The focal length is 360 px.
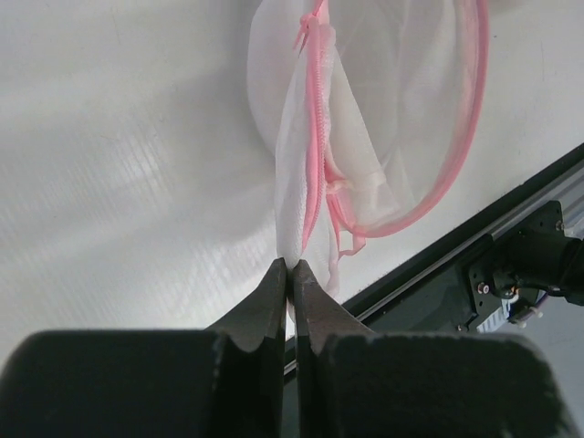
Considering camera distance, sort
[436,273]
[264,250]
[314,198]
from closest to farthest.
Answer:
[314,198] < [264,250] < [436,273]

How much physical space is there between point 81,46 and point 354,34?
0.21m

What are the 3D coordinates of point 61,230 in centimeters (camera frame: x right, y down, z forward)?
(-15.1, 0.4, 23.1)

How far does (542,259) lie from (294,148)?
0.40 metres

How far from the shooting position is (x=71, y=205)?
0.23 metres

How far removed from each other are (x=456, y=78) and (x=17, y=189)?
1.266ft

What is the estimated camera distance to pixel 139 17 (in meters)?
0.23

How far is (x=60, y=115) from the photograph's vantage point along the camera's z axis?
222mm

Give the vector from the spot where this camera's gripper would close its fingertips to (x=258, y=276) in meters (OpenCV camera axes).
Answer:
(-0.028, 0.027, 0.152)

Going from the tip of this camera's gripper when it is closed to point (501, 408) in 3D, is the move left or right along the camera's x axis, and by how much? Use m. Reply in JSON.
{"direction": "right", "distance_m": 0.019}

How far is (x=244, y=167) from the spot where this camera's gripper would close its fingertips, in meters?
0.15

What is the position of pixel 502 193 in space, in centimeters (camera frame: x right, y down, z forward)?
(25.8, -3.8, 44.0)

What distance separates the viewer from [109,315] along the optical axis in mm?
252

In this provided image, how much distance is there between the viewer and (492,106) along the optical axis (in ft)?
1.33

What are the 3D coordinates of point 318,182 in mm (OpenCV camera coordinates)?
(9, -15, 131)

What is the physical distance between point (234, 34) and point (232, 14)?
0.01 metres

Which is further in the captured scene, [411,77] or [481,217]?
[481,217]

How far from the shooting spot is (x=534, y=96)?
44.1cm

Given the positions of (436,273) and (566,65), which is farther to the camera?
(566,65)

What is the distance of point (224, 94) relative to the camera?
10.50 inches

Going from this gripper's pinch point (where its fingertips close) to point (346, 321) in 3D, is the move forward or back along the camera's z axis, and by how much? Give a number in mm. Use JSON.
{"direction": "back", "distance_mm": 67}

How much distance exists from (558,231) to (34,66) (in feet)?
1.99

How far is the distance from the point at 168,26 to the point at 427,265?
33.7cm

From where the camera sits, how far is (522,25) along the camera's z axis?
410 millimetres

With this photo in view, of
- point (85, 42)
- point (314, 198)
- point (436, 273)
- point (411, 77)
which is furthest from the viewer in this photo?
point (436, 273)

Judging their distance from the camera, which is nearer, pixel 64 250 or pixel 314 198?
pixel 314 198

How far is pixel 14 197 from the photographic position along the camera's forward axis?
217 mm
